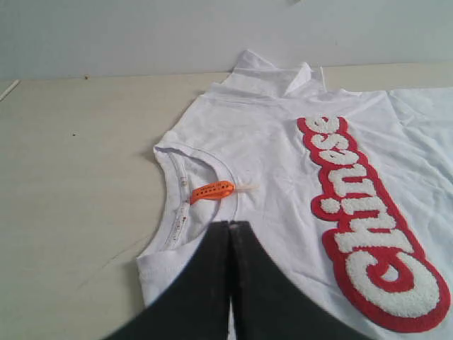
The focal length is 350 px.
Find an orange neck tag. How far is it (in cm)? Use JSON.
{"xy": [214, 191], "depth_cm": 37.2}
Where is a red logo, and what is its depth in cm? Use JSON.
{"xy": [384, 274], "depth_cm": 29.4}
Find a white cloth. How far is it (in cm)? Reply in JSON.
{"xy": [239, 134], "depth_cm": 48.4}
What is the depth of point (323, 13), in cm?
60.7
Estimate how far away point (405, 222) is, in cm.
34.4
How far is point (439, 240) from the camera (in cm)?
32.8
